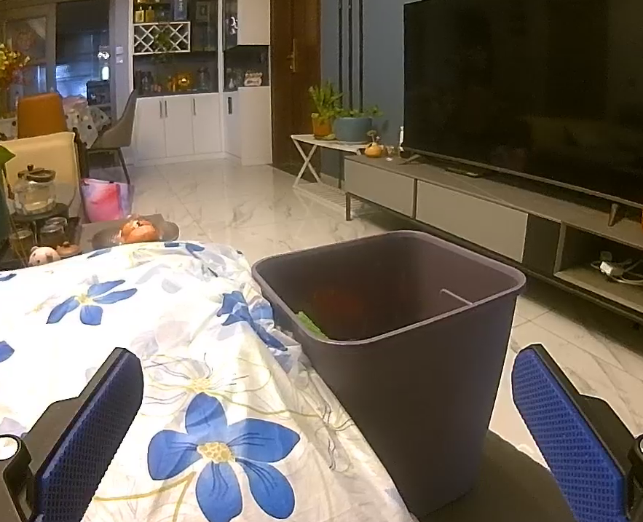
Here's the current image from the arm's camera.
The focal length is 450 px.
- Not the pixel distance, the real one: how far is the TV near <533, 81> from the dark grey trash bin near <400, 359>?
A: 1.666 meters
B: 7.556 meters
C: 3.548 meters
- A
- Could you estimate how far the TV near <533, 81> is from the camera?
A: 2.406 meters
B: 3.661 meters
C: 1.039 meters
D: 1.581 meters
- D
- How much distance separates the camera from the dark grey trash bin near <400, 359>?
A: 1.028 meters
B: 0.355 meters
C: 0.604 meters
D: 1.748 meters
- B
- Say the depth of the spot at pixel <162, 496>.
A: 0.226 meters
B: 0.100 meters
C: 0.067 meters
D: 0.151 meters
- A
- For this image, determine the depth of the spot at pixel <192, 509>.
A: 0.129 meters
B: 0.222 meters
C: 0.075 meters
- B
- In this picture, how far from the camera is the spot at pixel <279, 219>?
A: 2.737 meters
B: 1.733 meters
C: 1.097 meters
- A
